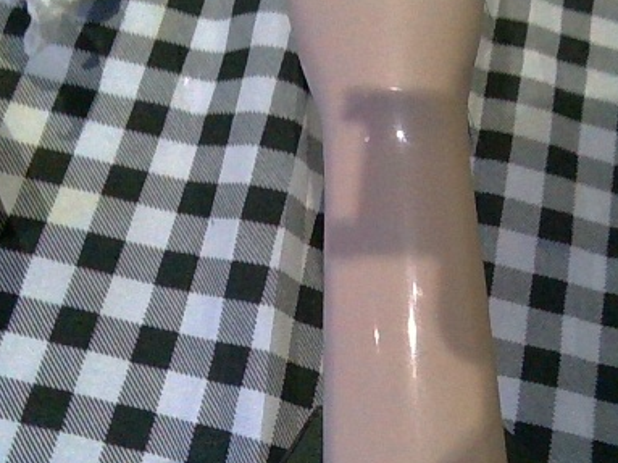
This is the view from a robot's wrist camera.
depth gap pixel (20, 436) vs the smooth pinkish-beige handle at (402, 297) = 7 centimetres
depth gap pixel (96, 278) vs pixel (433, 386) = 9 centimetres
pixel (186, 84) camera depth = 18 centimetres
